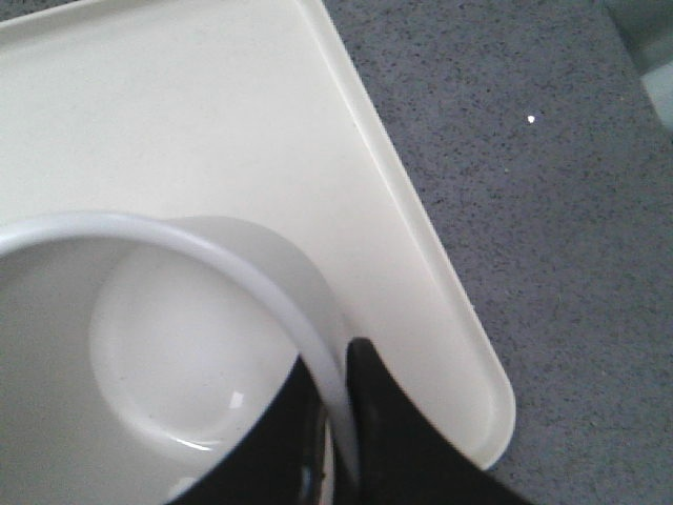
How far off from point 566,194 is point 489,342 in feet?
0.383

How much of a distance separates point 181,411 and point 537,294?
23.4cm

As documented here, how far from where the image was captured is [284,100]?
29.1cm

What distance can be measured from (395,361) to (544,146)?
0.563 feet

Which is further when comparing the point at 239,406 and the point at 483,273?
the point at 483,273

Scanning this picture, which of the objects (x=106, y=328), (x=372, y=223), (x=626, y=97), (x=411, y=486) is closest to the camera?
(x=411, y=486)

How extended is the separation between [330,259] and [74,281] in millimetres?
158

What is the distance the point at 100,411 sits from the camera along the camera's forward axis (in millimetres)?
157

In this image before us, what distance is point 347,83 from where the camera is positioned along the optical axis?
298 millimetres

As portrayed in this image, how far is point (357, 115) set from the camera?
29.9cm

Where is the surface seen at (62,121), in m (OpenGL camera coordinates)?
(-0.133, 0.059, -0.257)

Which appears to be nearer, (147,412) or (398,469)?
(398,469)

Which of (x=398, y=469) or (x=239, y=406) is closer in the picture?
(x=398, y=469)

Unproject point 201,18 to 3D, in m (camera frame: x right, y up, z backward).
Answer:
(-0.072, 0.121, -0.284)

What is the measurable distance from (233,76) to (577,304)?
0.823 feet

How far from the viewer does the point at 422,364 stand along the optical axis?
293mm

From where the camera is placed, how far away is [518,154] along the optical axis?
0.333 meters

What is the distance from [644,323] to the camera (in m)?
0.344

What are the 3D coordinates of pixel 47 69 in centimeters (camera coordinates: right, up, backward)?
(-14.1, 8.4, -25.9)

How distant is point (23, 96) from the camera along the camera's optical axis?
0.254 m

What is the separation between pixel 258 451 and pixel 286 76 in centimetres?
25.2

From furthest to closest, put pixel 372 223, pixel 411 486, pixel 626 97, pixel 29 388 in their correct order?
pixel 626 97
pixel 372 223
pixel 29 388
pixel 411 486

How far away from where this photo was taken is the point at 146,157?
0.266m
